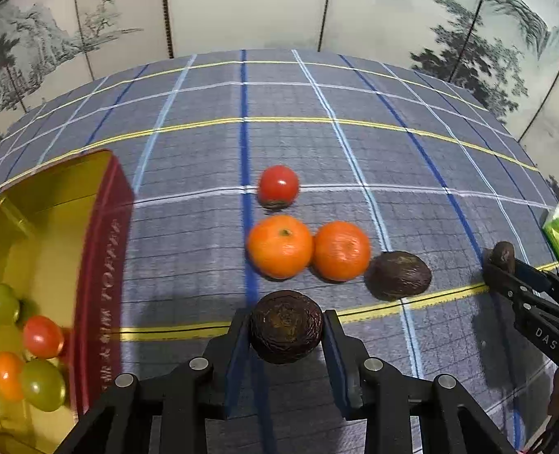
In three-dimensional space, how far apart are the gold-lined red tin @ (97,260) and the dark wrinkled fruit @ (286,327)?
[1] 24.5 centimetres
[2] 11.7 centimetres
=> [2]
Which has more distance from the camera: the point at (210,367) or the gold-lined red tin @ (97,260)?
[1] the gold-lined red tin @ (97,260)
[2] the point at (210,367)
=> [1]
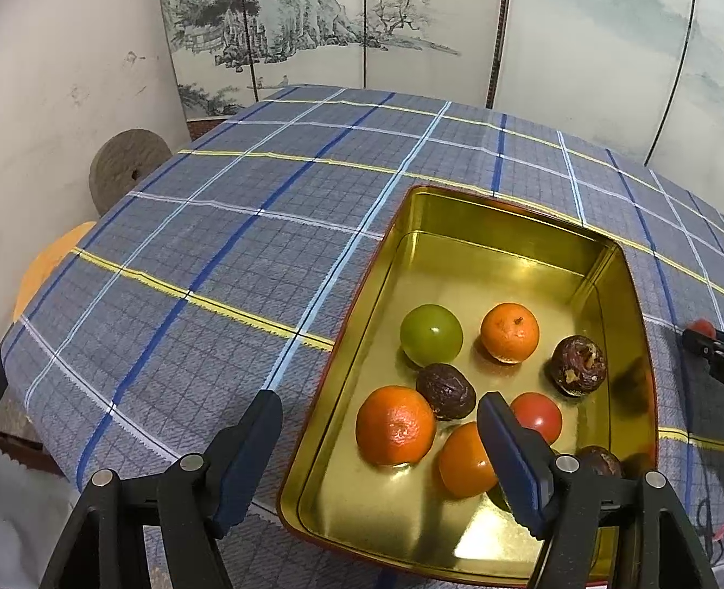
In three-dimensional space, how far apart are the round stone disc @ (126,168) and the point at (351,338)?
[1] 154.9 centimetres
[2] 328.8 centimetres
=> [1]
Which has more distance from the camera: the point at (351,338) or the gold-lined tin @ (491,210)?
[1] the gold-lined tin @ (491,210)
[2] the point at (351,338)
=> [1]
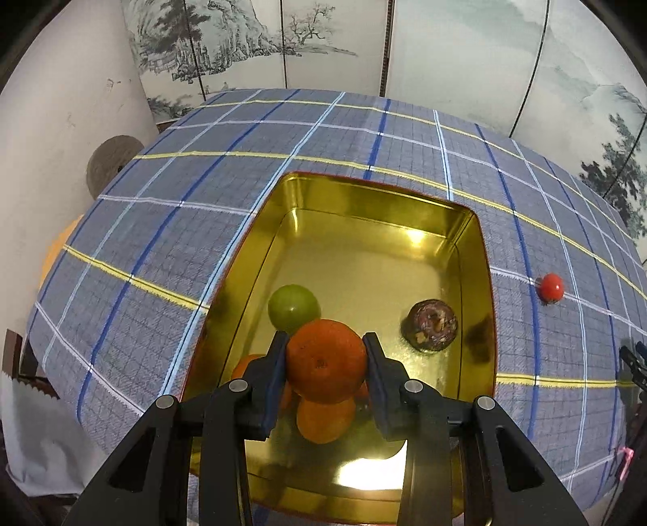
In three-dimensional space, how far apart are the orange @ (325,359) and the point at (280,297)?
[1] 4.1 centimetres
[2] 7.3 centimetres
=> [2]
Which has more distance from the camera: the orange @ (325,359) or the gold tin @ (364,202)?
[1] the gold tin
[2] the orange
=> [1]
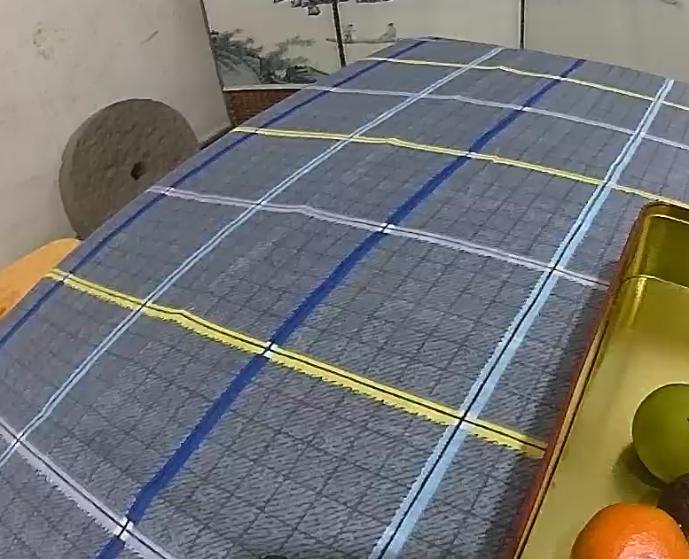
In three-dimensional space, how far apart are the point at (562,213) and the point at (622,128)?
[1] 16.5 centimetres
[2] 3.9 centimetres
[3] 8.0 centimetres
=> [1]
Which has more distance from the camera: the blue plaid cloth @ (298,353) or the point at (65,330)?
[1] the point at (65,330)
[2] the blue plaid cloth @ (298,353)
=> [1]
